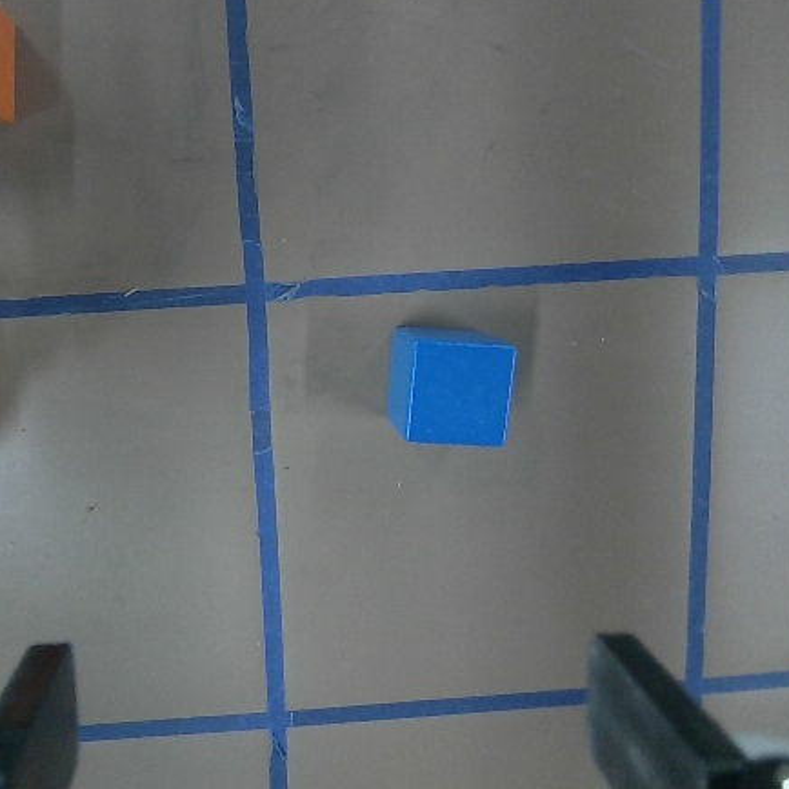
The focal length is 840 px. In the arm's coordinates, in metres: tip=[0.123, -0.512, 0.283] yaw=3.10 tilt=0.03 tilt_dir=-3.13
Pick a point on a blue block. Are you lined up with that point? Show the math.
Blue block: pixel (451, 379)
Where the gripper would land: (273, 414)
Error right in the picture ≈ 0.082 m
Error up in the picture ≈ 0.023 m
Picture right, in the arm's axes = (cos(yaw), sin(yaw)) = (cos(3.10), sin(3.10)) = (-0.999, 0.042)
Picture up, in the arm's axes = (-sin(yaw), cos(yaw)) = (-0.042, -0.999)
Move = error right × picture right + error up × picture up = 0.082 × (-0.999, 0.042) + 0.023 × (-0.042, -0.999) = (-0.083, -0.020) m
New position = tip + move = (0.123, -0.512) + (-0.083, -0.020) = (0.040, -0.532) m
Distance to move = √((-0.083)² + (-0.020)²) = 0.085 m
Lined up (within 0.02 m)? 0.085 ≥ 0.02, so no
